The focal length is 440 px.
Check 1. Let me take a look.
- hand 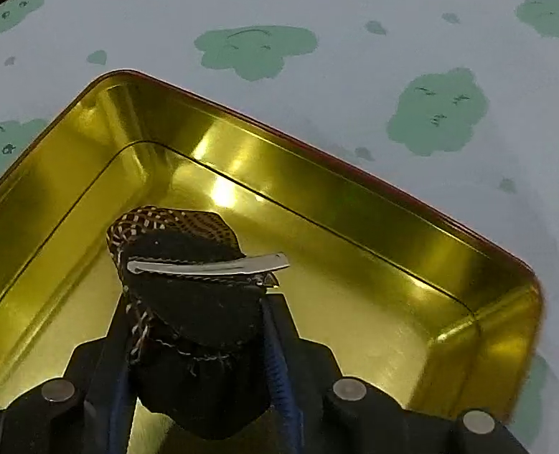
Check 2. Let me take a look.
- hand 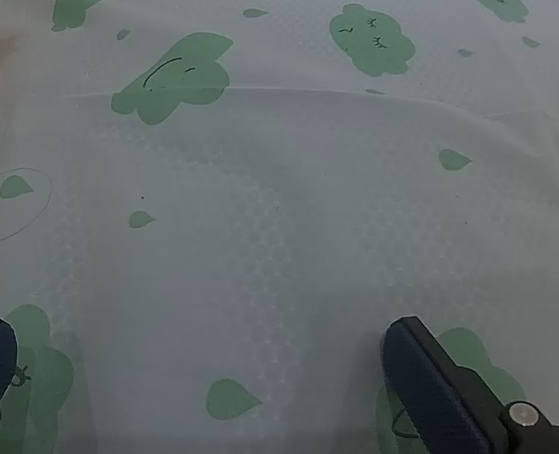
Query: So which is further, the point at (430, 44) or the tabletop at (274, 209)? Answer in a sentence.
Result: The point at (430, 44) is the farther one.
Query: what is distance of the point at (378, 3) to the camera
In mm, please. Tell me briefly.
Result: 228 mm.
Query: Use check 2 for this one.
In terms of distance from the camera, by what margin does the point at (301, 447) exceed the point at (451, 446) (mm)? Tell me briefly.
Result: About 24 mm.
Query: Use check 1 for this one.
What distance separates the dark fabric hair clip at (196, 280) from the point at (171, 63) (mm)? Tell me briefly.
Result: roughly 143 mm
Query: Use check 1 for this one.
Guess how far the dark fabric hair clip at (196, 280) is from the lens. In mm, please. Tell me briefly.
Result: Approximately 113 mm.
